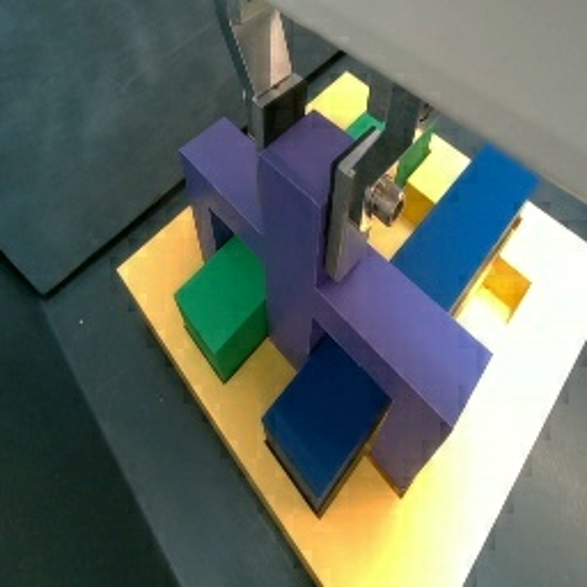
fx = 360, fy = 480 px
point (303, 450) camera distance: 6.2 in
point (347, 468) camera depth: 6.3 in
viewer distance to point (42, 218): 11.2 in
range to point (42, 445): 7.6 in
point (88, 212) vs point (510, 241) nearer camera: Point (510, 241)
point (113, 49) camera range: 11.7 in
